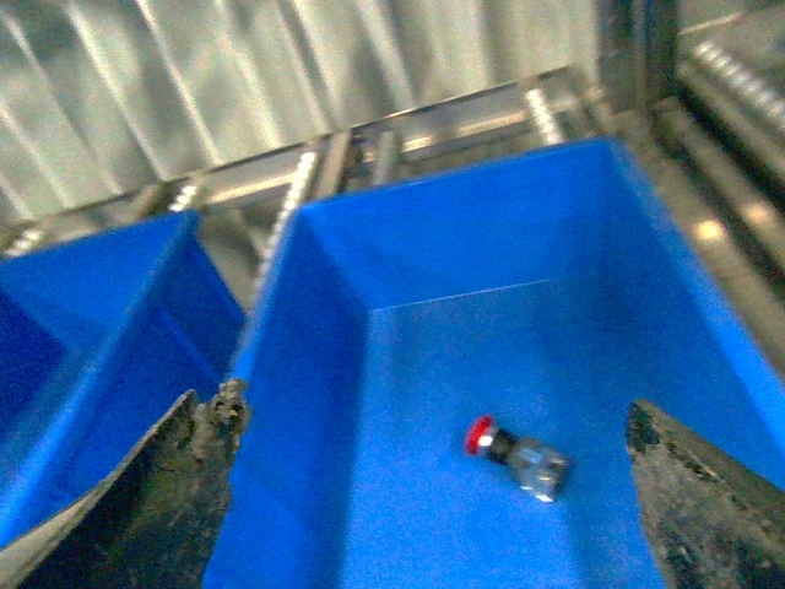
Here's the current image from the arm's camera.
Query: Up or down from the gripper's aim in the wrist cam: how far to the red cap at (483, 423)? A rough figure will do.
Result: down 25 cm
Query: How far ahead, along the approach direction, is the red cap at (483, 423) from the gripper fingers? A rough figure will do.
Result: 25 cm
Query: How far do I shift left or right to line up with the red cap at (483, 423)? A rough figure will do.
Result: right 7 cm
